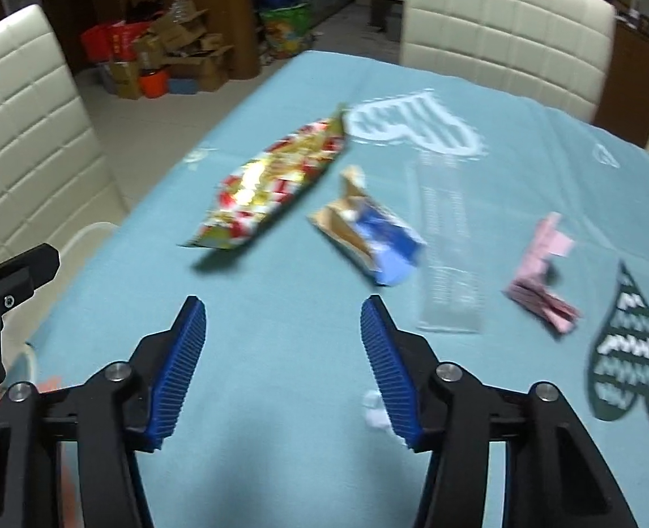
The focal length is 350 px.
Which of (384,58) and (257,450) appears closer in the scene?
(257,450)

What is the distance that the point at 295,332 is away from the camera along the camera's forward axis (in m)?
0.22

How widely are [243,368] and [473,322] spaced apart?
15.2cm

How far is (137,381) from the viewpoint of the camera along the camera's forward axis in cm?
7.2

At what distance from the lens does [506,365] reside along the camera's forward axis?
7.96 inches

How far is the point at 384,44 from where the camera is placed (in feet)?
8.18

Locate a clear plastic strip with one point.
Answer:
(448, 249)

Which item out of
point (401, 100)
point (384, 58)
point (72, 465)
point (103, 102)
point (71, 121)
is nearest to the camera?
point (72, 465)

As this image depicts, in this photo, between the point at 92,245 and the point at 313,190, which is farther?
the point at 92,245

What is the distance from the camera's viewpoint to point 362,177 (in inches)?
11.95

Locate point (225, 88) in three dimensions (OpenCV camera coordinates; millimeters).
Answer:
(-619, -1111, 1963)

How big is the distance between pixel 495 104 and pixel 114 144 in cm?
192.7

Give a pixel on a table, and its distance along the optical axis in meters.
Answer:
(284,453), 0.172 meters

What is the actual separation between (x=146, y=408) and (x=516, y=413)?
0.09m

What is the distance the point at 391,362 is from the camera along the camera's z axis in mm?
92

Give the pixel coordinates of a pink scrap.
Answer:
(537,283)

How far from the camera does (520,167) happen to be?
322 millimetres

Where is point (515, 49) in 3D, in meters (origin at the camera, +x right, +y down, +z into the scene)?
(0.346, -0.352, 0.455)

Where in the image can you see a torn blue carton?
(366,235)

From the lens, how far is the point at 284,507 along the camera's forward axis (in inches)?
6.04

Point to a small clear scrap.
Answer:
(375, 411)

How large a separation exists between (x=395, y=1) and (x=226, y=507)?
3.29m
